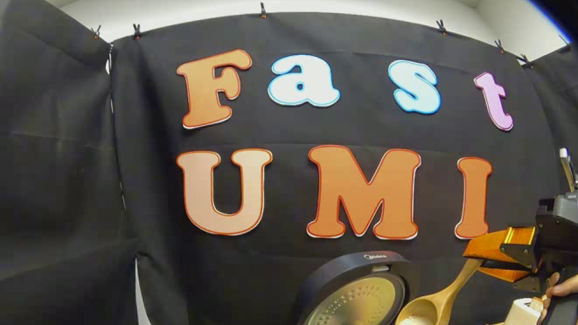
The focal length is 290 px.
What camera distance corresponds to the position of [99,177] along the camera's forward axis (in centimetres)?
72.8

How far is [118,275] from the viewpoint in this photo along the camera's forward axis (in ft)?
2.300

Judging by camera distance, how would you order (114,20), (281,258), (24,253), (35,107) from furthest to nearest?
(114,20), (281,258), (35,107), (24,253)

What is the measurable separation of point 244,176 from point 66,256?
0.574 meters

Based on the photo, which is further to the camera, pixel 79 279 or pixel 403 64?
pixel 403 64

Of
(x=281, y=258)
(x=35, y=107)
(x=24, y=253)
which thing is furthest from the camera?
(x=281, y=258)

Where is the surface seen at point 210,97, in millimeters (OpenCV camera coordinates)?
(-246, -253, 888)

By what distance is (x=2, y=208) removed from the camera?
0.334 metres

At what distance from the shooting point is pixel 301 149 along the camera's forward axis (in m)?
0.846

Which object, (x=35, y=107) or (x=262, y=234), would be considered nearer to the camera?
(x=35, y=107)

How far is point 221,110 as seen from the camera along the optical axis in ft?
2.884

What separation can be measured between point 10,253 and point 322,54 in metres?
1.082

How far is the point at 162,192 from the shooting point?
87.7 centimetres

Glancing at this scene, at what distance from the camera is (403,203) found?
806 millimetres

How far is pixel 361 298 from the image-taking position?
0.378 metres

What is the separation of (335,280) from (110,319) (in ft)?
2.440

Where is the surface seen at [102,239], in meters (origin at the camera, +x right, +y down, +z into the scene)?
(-0.554, 0.250, 0.672)

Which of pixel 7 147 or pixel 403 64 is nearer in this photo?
pixel 7 147

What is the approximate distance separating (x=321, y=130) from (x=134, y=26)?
0.916 m

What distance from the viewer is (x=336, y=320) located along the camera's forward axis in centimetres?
37.5

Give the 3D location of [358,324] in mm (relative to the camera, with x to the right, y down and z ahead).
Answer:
(140, 295, 393)

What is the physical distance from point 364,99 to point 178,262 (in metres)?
0.902

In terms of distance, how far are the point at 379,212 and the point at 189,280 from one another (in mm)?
704
